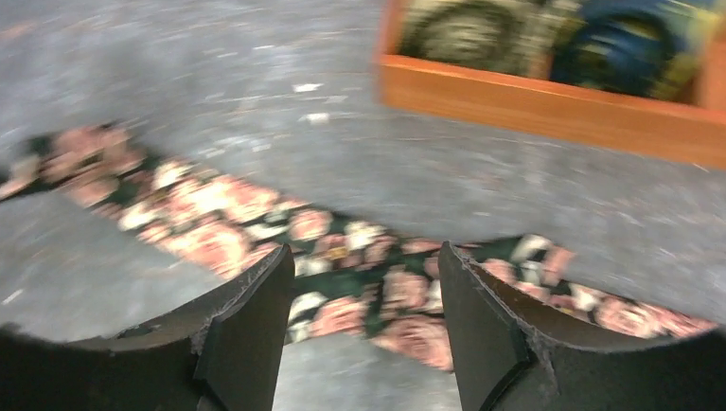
Distance of the spot at (198, 348) from the lens, in cm? Reply in plain English. Answer: Its depth is about 6.9 cm.
Estimate the distance between the camera and the spot at (707, 18). Measure in cm. Reply in plain English. Answer: It's roughly 16.9 cm from the lens.
If I'm looking through this camera, how far away is the spot at (640, 224), in cm? Reply in plain English. Answer: The depth is 23.7 cm.
Say which is nearer to the lens: the spot at (279, 312) or the spot at (444, 111). Reply in plain English. Answer: Should be the spot at (279, 312).
